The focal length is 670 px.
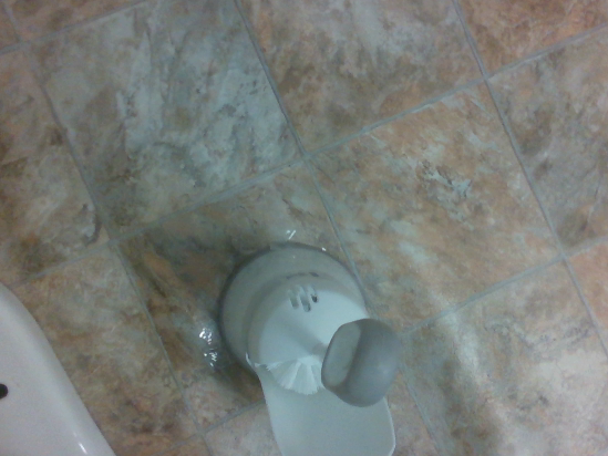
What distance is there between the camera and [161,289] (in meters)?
0.639

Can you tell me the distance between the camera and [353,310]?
1.603 ft

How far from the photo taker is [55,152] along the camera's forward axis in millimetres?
627

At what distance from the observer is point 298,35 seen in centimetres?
64.9

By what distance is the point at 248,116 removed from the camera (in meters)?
0.646

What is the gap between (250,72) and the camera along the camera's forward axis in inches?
25.40

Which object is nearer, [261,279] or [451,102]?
[261,279]

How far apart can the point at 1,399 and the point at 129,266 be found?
0.525 feet

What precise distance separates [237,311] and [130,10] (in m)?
0.301

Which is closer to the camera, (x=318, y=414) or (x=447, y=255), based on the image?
(x=318, y=414)

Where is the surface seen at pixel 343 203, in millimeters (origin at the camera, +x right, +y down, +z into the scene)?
(39, -24, 656)

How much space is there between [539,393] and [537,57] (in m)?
0.336

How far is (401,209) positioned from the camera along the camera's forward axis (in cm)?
66.2

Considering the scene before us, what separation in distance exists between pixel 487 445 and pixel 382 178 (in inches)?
11.14

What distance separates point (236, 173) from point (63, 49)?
19.6 cm

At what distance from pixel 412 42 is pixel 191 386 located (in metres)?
0.398

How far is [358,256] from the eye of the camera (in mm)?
658

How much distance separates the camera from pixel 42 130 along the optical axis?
0.625 metres

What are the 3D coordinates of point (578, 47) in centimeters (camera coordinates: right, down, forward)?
(27.6, -18.3, 68.1)

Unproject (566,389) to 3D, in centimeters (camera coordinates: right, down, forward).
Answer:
(26.2, 16.1, 68.2)

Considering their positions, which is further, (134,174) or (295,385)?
(134,174)
